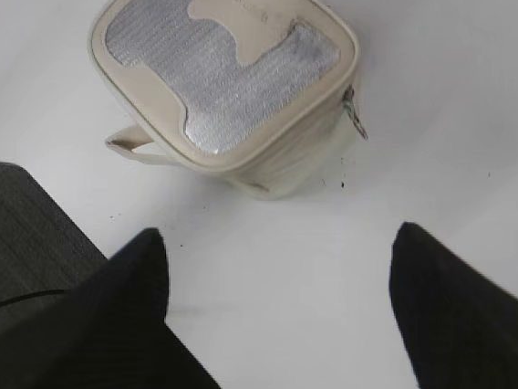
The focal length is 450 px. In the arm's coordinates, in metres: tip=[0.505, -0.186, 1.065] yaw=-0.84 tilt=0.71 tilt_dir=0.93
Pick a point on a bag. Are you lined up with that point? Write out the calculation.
Bag: at (231, 69)
Where the gripper would land if lowered straight down: (330, 282)
Error right in the image ≈ -0.049 m
Error up in the image ≈ 0.126 m
Image right, in the arm's axes = (cos(yaw), sin(yaw)) = (cos(-0.84), sin(-0.84)) = (0.667, -0.745)
Image up, in the arm's axes = (-sin(yaw), cos(yaw)) = (0.745, 0.667)
Move = error right × image right + error up × image up = -0.049 × (0.667, -0.745) + 0.126 × (0.745, 0.667) = (0.061, 0.121) m
Goal = tip + move = (0.505, -0.186) + (0.061, 0.121) = (0.566, -0.065) m
Distance to move = √(0.061² + 0.121²) = 0.136 m
Lined up (within 0.02 m)? 0.136 ≥ 0.02, so no
